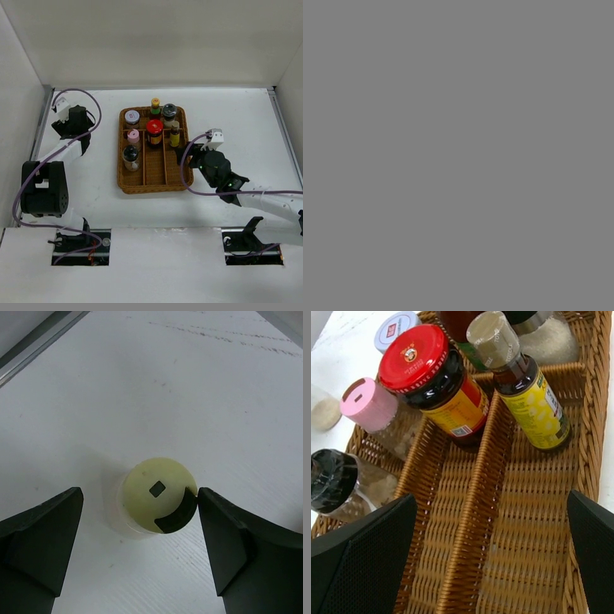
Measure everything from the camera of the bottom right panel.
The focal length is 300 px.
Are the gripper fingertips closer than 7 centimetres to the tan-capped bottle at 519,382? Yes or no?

no

